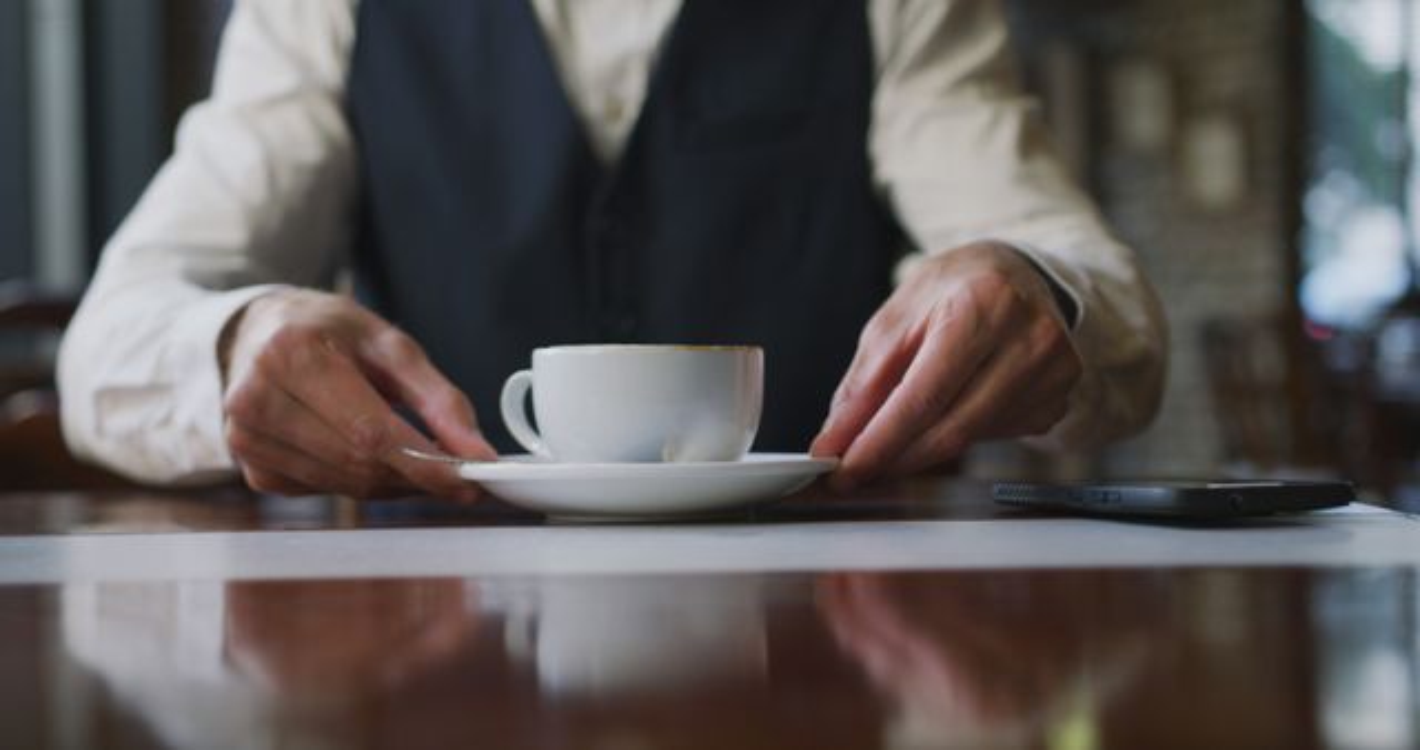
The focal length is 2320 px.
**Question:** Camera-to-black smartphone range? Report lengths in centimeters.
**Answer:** Approximately 87.0 cm

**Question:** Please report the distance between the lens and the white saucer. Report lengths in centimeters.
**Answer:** Approximately 89.2 cm

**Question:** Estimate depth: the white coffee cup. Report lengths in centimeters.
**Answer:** Approximately 95.3 cm

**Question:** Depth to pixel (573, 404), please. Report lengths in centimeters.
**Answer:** Approximately 95.9 cm

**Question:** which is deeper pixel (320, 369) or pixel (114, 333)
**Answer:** Pixel (114, 333)

